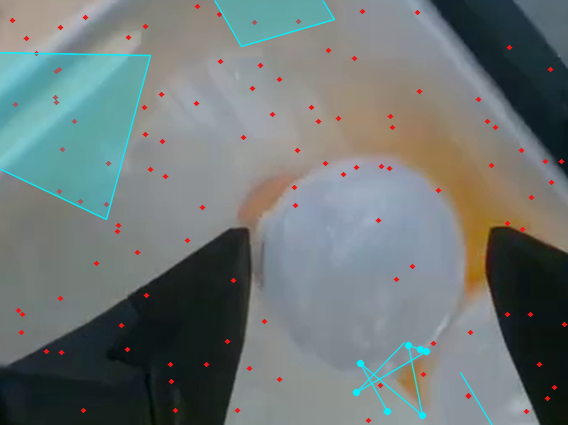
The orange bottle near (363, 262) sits 0.01 m from the gripper's fingertips.
